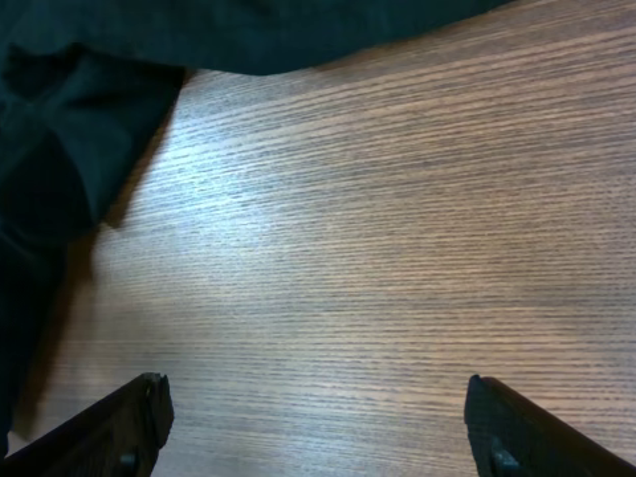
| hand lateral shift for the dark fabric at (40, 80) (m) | left by 0.146 |
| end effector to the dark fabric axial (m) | 0.163 |
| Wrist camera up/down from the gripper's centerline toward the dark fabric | up |
